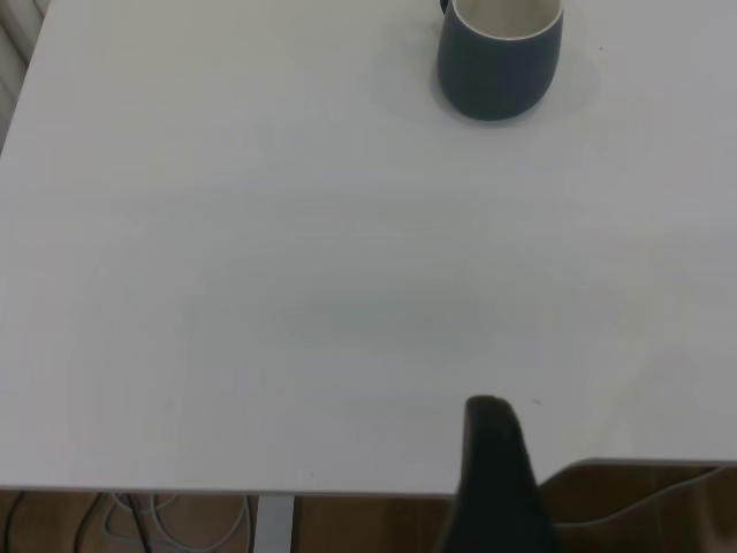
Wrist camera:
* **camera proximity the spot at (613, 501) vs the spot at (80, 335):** the spot at (80, 335)
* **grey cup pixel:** (500, 57)
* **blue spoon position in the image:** blue spoon not visible
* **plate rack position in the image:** no plate rack visible
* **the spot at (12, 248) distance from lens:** 505 millimeters
